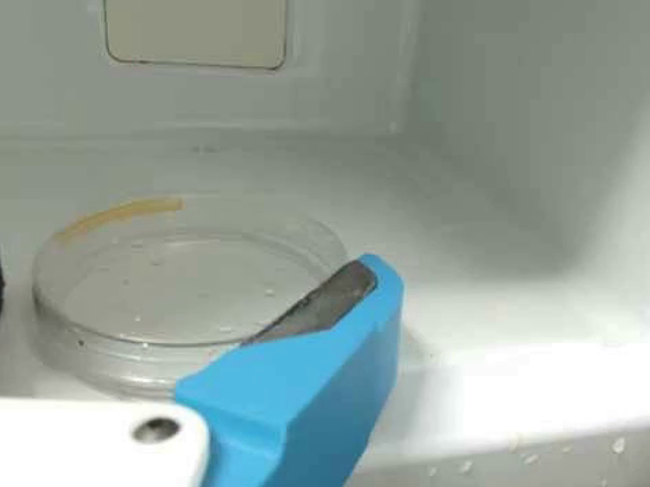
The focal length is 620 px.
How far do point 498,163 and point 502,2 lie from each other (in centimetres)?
7.5

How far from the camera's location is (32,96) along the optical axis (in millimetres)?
329

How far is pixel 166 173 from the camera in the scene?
11.44 inches

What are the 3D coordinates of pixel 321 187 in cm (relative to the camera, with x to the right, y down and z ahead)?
(-0.2, -2.7, 29.5)

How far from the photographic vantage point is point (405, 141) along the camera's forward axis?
1.188 ft

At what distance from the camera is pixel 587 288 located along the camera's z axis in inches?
8.98

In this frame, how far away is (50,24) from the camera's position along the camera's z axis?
320mm

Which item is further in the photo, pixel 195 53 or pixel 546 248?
pixel 195 53

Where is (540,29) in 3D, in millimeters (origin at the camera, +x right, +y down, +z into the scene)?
(91, -90, 257)

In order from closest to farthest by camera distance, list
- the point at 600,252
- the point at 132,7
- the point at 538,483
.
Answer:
the point at 538,483 → the point at 600,252 → the point at 132,7

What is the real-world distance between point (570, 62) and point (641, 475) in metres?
0.150

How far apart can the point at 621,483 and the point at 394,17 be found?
267 mm

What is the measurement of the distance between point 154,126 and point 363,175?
12.2 centimetres

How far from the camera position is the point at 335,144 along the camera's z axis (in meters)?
0.351

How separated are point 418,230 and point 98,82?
0.192 meters

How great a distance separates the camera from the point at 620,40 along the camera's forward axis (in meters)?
0.214

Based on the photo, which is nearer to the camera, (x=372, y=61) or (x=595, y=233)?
(x=595, y=233)

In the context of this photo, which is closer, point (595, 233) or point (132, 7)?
point (595, 233)

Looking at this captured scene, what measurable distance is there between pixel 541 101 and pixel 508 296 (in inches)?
3.59

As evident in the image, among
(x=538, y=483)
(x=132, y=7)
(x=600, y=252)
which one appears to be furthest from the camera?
(x=132, y=7)

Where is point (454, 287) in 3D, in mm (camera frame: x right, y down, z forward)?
(47, 16, 225)

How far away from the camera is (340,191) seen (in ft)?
0.962

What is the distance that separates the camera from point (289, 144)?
347 millimetres
